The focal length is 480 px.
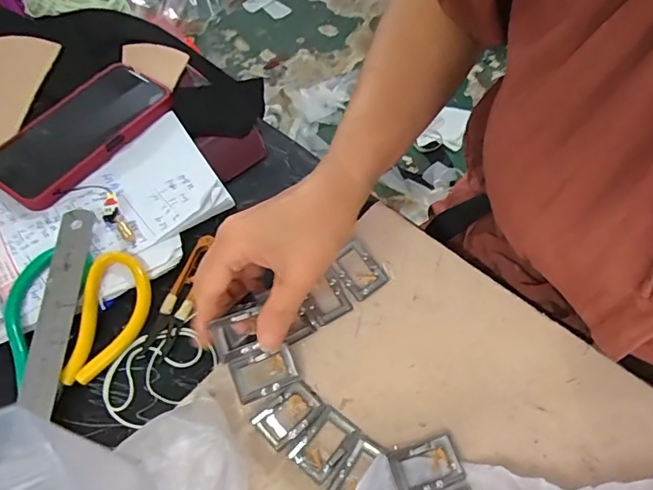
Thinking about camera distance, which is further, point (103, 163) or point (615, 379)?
point (103, 163)

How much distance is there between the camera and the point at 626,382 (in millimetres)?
300

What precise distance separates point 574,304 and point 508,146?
0.358 feet

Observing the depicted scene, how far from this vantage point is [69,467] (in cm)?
33.2

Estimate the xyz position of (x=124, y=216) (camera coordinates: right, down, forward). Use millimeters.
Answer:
(-170, -23, 422)

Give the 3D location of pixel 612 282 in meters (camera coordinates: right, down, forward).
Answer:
(0.149, 0.020, 0.237)

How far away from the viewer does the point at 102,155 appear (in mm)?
453

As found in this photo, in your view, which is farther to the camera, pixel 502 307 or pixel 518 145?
pixel 502 307

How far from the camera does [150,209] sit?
1.401 feet

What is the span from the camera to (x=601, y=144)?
8.11 inches

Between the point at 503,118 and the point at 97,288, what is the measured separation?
1.059ft

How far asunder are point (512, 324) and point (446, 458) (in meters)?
0.102

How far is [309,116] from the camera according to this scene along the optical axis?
151.0cm

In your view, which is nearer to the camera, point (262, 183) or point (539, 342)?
point (539, 342)

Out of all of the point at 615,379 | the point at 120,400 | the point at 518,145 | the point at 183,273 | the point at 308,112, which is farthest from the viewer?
the point at 308,112

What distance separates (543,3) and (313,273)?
187mm

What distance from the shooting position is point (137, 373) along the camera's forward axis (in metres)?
0.365

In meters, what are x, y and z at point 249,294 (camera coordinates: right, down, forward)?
(-0.052, 0.034, 0.329)

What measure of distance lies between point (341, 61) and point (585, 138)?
5.145 feet

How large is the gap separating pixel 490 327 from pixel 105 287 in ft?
0.983

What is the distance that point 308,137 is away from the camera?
4.829 feet

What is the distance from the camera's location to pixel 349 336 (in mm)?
335

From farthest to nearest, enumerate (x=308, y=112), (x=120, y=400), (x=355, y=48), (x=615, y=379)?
(x=355, y=48) > (x=308, y=112) > (x=120, y=400) > (x=615, y=379)
